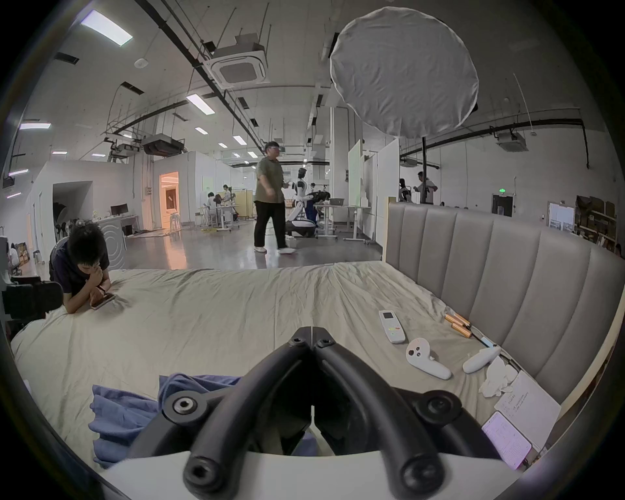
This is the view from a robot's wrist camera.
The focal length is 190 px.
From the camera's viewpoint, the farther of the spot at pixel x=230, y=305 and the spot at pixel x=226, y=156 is the spot at pixel x=226, y=156.
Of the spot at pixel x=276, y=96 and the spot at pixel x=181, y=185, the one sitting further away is the spot at pixel x=181, y=185.
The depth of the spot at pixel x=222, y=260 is 8.9 feet.
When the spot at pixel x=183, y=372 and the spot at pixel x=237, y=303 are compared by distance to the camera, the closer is the spot at pixel x=183, y=372.
